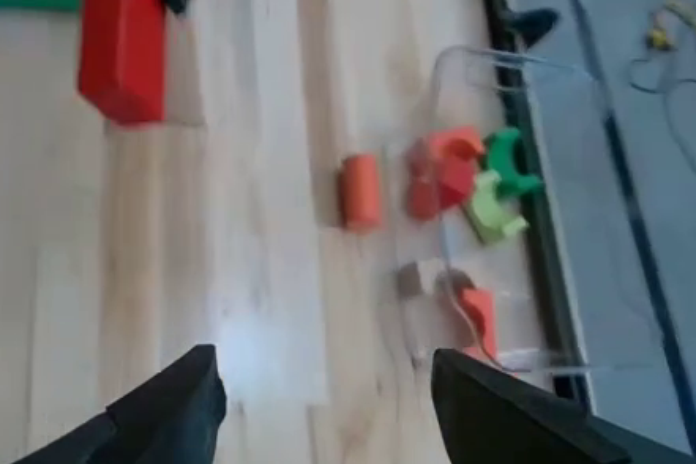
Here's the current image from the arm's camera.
> from the fingertips, is the block at x=497, y=223 under 0.6m away
True or false?
true
